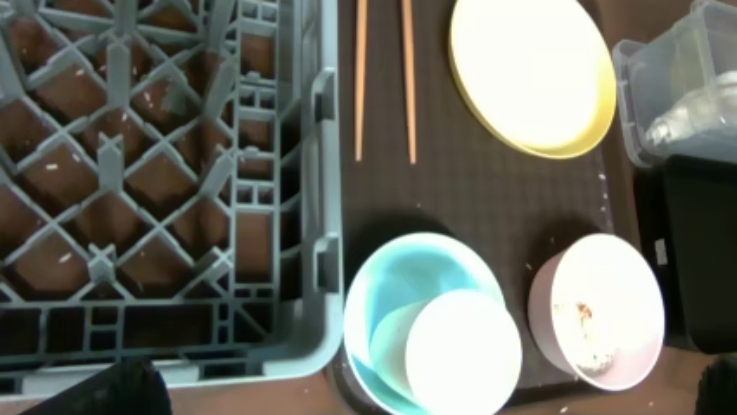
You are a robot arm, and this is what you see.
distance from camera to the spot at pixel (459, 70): 46 cm.
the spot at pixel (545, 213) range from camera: 48 cm.
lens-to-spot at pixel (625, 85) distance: 55 cm.
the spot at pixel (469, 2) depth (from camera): 48 cm.
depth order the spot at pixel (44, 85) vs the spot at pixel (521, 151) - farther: The spot at pixel (521, 151).
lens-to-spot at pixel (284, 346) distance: 32 cm.
